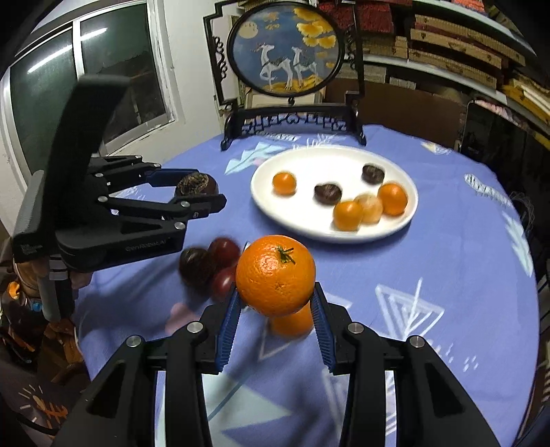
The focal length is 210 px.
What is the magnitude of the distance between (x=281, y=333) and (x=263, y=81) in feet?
1.894

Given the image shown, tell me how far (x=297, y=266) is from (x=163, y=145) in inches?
57.87

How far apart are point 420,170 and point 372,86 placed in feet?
2.982

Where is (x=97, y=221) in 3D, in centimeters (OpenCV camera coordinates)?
(-10.3, -0.7, 8.9)

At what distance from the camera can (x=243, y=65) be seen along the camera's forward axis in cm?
43.1

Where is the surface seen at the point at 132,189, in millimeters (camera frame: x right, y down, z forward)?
(-357, -112, 429)

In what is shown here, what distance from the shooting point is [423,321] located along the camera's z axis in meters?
0.163

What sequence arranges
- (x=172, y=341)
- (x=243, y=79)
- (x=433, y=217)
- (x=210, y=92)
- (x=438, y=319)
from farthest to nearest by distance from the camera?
1. (x=210, y=92)
2. (x=243, y=79)
3. (x=433, y=217)
4. (x=438, y=319)
5. (x=172, y=341)

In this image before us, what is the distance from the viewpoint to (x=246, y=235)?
0.281 m

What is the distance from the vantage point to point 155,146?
3.764 feet

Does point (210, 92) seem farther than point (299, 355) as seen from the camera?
Yes

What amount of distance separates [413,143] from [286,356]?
0.634 meters

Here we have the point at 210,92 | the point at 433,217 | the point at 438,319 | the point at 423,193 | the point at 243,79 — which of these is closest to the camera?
the point at 438,319

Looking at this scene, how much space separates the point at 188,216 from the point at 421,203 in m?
0.341

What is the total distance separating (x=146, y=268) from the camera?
0.829 ft

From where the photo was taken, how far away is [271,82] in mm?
462

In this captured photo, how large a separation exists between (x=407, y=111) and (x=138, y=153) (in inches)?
63.87

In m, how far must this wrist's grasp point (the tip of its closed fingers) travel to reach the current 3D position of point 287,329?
0.055

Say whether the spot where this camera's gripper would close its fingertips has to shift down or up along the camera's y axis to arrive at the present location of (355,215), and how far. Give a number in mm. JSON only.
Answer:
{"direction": "up", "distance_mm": 59}

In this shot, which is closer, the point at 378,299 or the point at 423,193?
the point at 378,299

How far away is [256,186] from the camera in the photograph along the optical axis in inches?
12.07

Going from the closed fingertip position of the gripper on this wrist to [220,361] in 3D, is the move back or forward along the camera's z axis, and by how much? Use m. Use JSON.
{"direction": "back", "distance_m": 0.065}

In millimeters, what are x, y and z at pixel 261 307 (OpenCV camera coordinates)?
(-7, 36, 99)

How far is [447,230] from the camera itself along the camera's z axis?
0.240m

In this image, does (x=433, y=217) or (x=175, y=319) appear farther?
(x=433, y=217)

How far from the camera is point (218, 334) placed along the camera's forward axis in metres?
0.072

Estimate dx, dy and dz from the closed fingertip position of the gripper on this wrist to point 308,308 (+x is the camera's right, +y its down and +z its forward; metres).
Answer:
(0.025, 0.025, 0.038)
